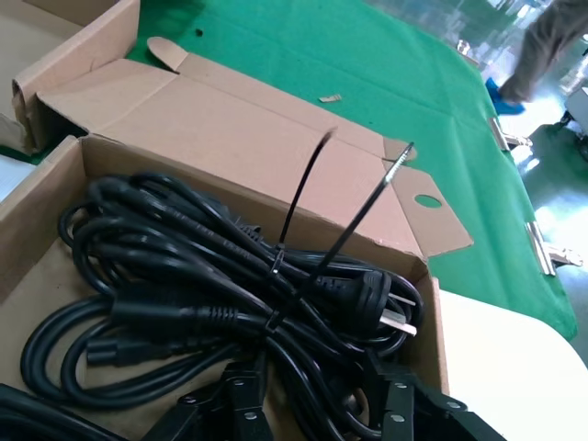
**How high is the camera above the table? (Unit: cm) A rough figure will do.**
22

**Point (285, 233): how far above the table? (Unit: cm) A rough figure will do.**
3

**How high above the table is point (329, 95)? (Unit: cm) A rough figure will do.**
0

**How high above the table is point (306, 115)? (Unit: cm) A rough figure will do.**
0

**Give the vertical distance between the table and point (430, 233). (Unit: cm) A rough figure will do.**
4

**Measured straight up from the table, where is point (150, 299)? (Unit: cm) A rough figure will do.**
7

